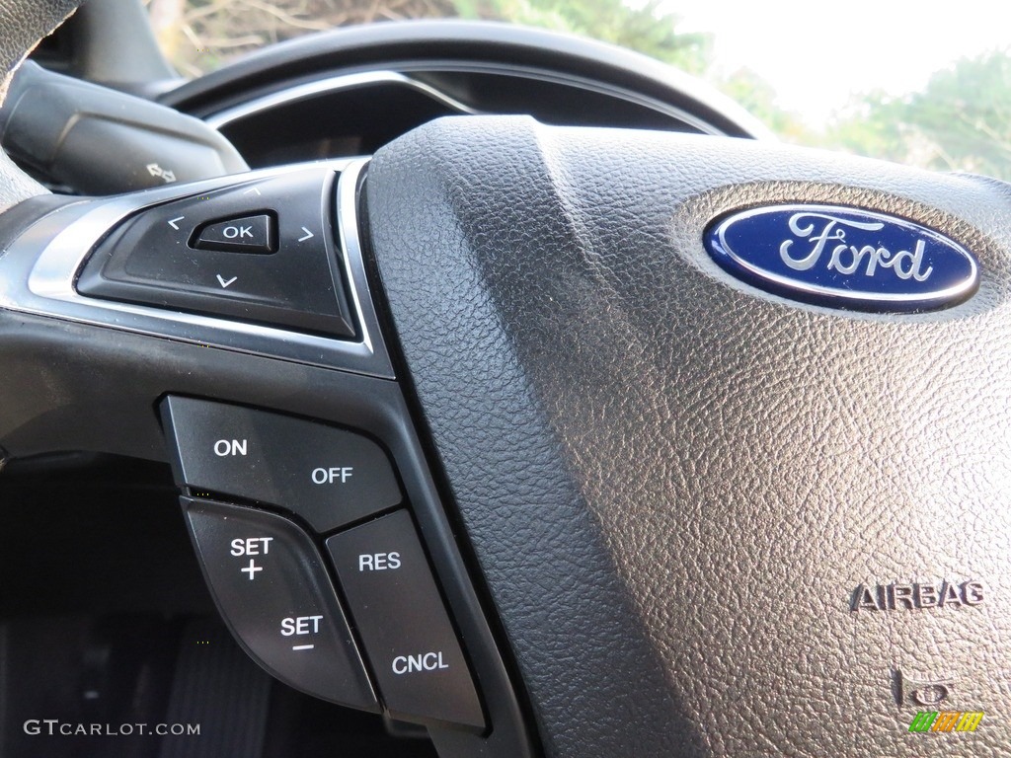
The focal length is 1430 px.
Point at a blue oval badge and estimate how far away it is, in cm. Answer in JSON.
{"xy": [844, 258], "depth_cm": 28.8}
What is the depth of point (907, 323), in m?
0.285
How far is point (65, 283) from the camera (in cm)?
28.0
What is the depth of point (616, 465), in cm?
27.1
